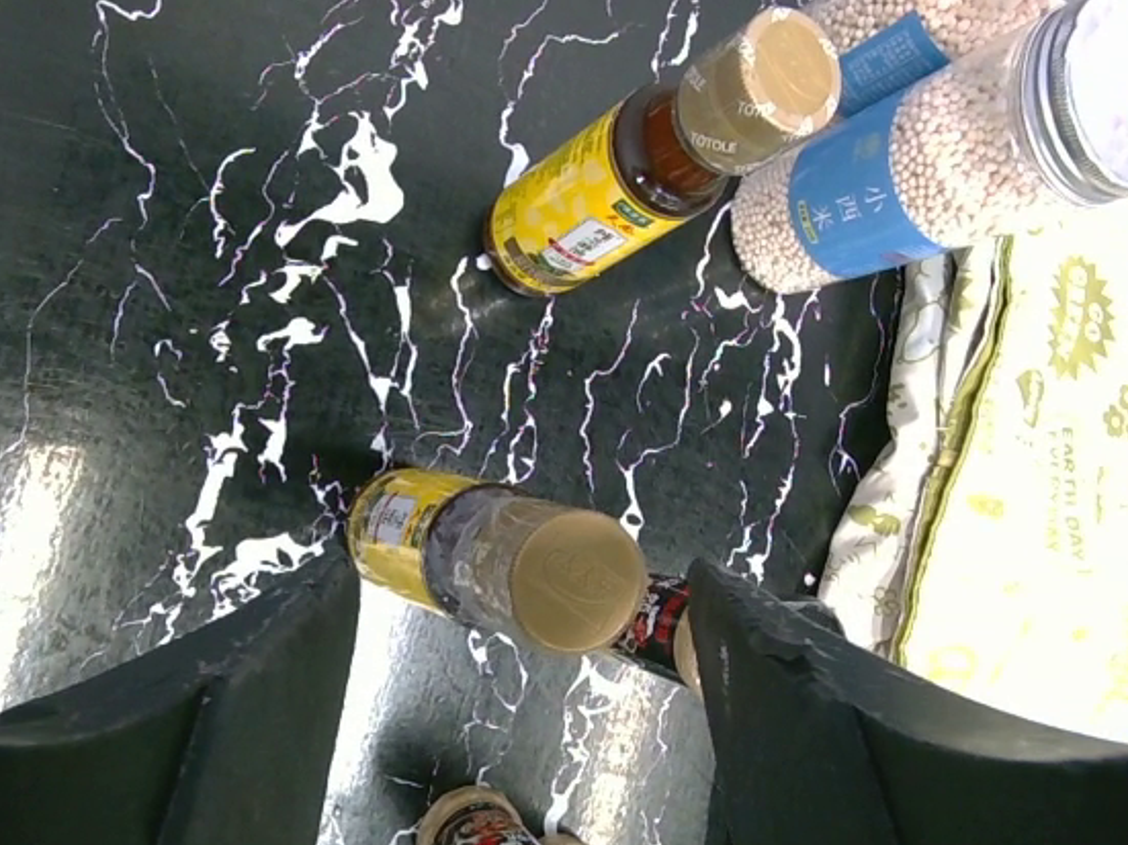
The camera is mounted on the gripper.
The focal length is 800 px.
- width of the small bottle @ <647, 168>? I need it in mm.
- 36 mm.
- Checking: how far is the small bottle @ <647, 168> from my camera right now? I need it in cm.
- 20.8 cm.
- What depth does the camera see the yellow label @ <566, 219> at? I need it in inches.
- 9.6 in.
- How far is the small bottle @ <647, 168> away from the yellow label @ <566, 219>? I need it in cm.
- 4.1 cm.
